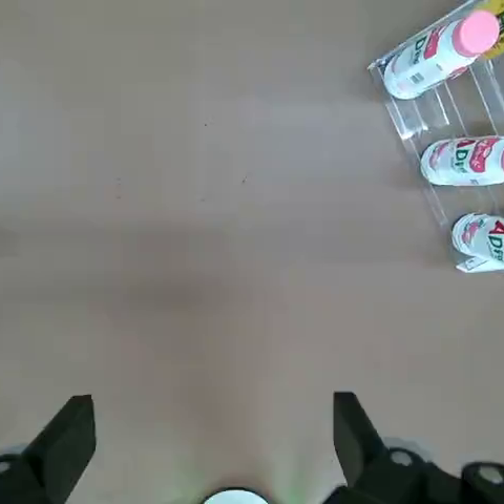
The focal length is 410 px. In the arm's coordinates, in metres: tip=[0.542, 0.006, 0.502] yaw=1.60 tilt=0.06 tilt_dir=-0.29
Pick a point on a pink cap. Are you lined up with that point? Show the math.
Pink cap: at (477, 32)
Spot straight below the gripper: (241, 233)
Gap right in the picture: about 0.241 m
Gap up in the picture: about 0.224 m
Picture right, in the arm's axes = (cos(yaw), sin(yaw)) = (cos(1.60), sin(1.60)) = (-0.029, 1.000)
Picture up, in the arm's axes = (-sin(yaw), cos(yaw)) = (-1.000, -0.029)
Move = gap right * picture right + gap up * picture up = 0.241 * (-0.029, 1.000) + 0.224 * (-1.000, -0.029) = (-0.231, 0.235) m
Target = tip + move = (0.542, 0.006) + (-0.231, 0.235) = (0.311, 0.241) m
Length of the move = sqrt((-0.231)^2 + 0.235^2) = 0.330 m
Lined up (within 0.02 m)? 0.330 >= 0.02, so no
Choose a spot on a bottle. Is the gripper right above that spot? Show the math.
Bottle: at (449, 47)
Spot straight below the gripper: (241, 233)
Gap right in the picture: about 0.224 m
Gap up in the picture: about 0.217 m
Picture right, in the arm's axes = (cos(yaw), sin(yaw)) = (cos(1.60), sin(1.60)) = (-0.029, 1.000)
Picture up, in the arm's axes = (-sin(yaw), cos(yaw)) = (-1.000, -0.029)
Move = gap right * picture right + gap up * picture up = 0.224 * (-0.029, 1.000) + 0.217 * (-1.000, -0.029) = (-0.223, 0.218) m
Target = tip + move = (0.542, 0.006) + (-0.223, 0.218) = (0.319, 0.224) m
Length of the move = sqrt((-0.223)^2 + 0.218^2) = 0.312 m
Lined up (within 0.02 m)? 0.312 >= 0.02, so no
